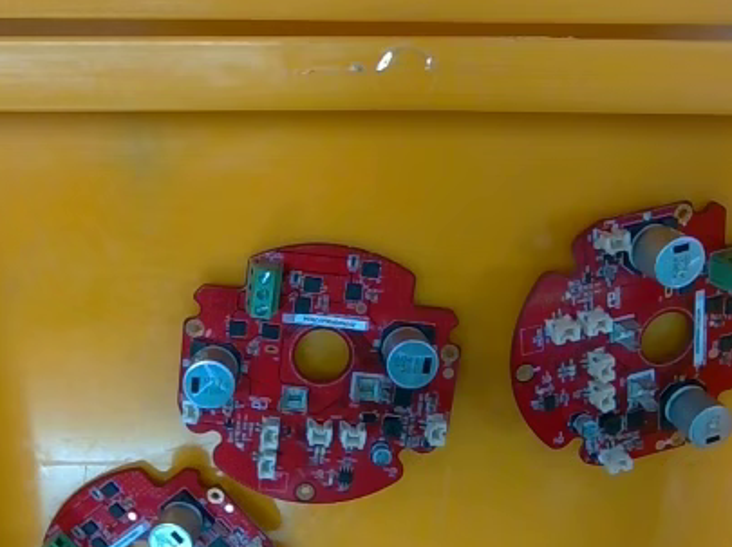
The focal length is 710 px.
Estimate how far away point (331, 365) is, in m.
0.240
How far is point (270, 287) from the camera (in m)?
0.221
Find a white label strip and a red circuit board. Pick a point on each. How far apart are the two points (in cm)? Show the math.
White label strip: at (288, 318), depth ≈ 23.2 cm
Red circuit board: at (553, 390), depth ≈ 23.4 cm
Gap in the image plane ≈ 9.1 cm
Depth gap = 23.4 - 23.2 = 0.2 cm
Straight-line distance = sqrt(gap in the image plane^2 + depth gap^2) = sqrt(9.1^2 + 0.2^2) = 9.1 cm
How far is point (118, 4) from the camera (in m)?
0.142
